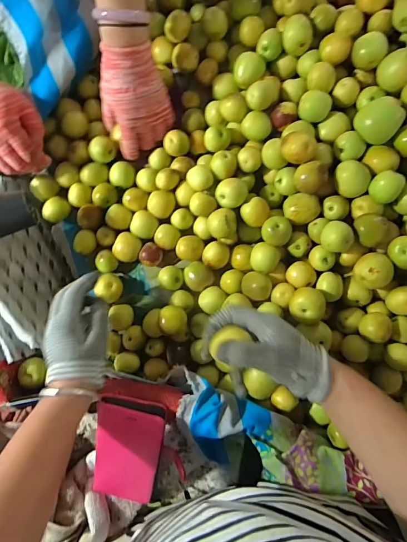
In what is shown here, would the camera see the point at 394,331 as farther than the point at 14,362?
No

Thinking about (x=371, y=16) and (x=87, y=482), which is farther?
(x=87, y=482)

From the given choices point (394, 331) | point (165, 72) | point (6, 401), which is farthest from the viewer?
point (165, 72)

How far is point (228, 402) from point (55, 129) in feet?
1.45

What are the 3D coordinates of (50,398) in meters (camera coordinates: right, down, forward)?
(-0.159, 0.133, 0.359)

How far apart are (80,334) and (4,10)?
0.48 meters

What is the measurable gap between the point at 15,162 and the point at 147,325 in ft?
0.91

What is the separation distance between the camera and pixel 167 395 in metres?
0.42

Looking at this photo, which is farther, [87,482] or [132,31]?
[87,482]

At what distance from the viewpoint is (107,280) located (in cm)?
48.0

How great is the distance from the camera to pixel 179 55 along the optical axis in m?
0.48

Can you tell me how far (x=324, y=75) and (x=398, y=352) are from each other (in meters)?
0.35

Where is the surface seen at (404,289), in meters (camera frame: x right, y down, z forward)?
(0.232, 0.021, 0.398)

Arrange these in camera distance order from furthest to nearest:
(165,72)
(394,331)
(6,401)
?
(165,72), (6,401), (394,331)

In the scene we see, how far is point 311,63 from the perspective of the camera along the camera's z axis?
0.45m

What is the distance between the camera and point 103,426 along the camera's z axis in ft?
1.38

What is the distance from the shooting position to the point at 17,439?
0.33 metres

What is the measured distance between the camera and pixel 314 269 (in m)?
0.44

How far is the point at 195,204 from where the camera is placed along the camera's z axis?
462 millimetres

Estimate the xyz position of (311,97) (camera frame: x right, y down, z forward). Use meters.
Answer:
(0.133, -0.213, 0.424)

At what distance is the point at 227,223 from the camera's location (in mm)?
444

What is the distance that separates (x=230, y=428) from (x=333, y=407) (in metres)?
0.13

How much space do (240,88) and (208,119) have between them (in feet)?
0.19
